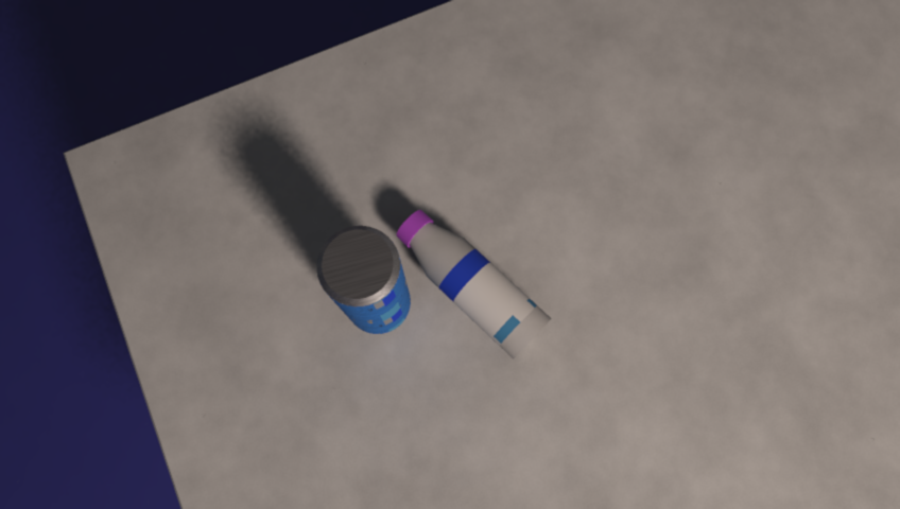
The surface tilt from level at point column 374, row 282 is 0 degrees.
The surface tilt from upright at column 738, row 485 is 90 degrees.
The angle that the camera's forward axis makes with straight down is 15 degrees.
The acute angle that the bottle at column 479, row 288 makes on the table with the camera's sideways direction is 44 degrees.
